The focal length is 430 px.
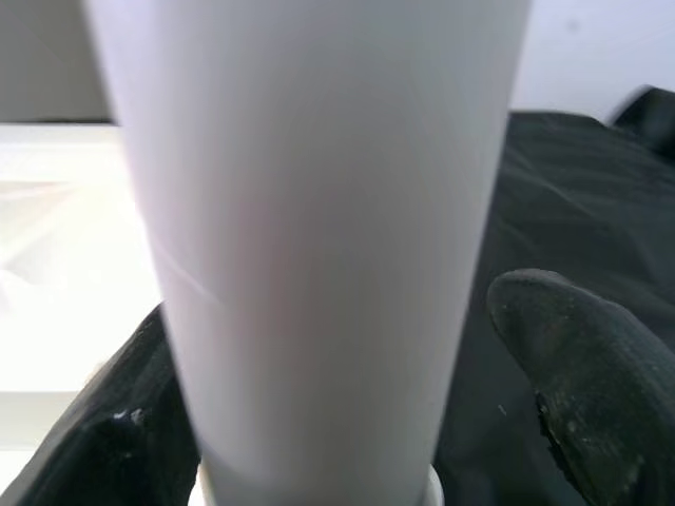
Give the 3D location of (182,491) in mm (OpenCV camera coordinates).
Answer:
(-23, 37, 65)

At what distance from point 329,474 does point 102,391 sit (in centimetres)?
3.4

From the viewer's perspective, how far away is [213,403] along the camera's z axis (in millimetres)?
65

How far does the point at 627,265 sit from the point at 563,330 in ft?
0.636

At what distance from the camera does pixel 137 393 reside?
60 millimetres

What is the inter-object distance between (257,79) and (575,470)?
0.252ft

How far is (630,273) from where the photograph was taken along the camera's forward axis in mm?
220

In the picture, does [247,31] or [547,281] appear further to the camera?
[547,281]

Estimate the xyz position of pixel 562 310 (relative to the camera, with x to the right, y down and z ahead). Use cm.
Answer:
(4.0, 1.1, 7.5)

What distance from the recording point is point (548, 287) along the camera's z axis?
0.080m

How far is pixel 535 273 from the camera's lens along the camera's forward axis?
0.285ft

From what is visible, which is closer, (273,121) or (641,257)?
(273,121)

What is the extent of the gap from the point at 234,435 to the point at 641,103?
1.876 ft

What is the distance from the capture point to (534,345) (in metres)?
0.080

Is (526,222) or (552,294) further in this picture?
(526,222)

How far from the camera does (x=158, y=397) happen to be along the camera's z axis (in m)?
0.060

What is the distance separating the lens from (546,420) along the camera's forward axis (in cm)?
7.7

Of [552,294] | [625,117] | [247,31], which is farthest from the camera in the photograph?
[625,117]

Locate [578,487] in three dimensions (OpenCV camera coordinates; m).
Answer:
(0.040, 0.039, 0.070)

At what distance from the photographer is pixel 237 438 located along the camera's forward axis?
6.4 centimetres

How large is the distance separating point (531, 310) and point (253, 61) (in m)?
0.067

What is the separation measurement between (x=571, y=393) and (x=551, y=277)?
2.4 cm

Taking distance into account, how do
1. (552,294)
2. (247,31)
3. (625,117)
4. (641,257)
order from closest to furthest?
(247,31)
(552,294)
(641,257)
(625,117)
